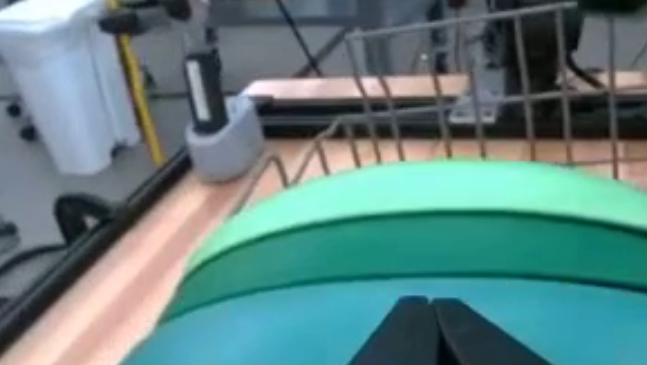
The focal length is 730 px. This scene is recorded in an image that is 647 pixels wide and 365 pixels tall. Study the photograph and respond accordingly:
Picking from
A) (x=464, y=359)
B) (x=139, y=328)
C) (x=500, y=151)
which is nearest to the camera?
(x=464, y=359)

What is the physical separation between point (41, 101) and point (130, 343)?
2.488 meters

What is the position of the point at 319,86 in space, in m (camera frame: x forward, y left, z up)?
(0.992, 0.005, 0.129)

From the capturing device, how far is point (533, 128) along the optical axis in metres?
0.749

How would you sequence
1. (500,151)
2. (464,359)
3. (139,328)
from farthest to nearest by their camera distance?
(500,151) → (139,328) → (464,359)

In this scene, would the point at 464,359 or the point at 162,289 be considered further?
the point at 162,289

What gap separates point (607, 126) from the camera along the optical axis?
723 mm

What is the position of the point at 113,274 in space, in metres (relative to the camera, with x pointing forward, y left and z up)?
(0.670, 0.191, -0.084)

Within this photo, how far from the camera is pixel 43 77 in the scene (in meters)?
2.752

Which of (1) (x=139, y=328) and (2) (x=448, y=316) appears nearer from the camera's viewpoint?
(2) (x=448, y=316)

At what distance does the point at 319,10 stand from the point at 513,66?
2.107 metres

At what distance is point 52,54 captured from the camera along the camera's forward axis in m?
2.695

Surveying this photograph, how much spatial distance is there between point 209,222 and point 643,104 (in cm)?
46.2

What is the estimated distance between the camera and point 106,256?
2.298 feet

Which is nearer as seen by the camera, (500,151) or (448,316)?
(448,316)

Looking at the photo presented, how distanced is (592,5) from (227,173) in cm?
47.7

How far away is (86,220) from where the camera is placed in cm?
75.1

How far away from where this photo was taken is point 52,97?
9.206 ft

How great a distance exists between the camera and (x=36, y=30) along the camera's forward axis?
2.635 metres

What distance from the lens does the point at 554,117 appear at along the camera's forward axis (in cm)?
74.7

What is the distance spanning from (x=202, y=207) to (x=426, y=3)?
2.251 metres

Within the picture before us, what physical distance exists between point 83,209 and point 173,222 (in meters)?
0.088

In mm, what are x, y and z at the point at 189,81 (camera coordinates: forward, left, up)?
(757, 136, 102)
